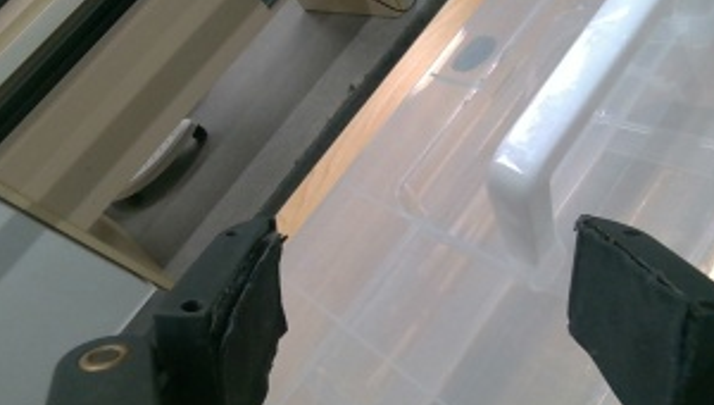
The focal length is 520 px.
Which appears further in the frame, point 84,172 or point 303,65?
point 303,65

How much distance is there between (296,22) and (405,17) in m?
0.559

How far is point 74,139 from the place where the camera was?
1275mm

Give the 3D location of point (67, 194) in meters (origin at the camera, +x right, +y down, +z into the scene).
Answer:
(-0.714, -0.020, 1.299)

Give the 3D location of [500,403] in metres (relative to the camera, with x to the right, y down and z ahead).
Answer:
(0.082, 0.114, 0.286)

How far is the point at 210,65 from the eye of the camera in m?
1.435

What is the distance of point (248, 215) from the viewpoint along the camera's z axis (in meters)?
1.582

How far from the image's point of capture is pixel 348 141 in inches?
20.92

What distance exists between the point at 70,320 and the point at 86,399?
59.52 inches

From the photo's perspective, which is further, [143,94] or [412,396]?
[143,94]

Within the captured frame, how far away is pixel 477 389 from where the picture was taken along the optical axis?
292mm

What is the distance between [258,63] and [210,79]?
677 millimetres

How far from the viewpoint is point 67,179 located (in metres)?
1.290

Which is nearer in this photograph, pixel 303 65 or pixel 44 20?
pixel 44 20

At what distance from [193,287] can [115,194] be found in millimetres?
1432

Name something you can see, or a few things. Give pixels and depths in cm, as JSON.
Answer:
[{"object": "white handle", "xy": [572, 106], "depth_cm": 12.3}]

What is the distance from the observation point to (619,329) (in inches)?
3.47

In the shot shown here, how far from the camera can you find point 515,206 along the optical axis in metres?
0.128
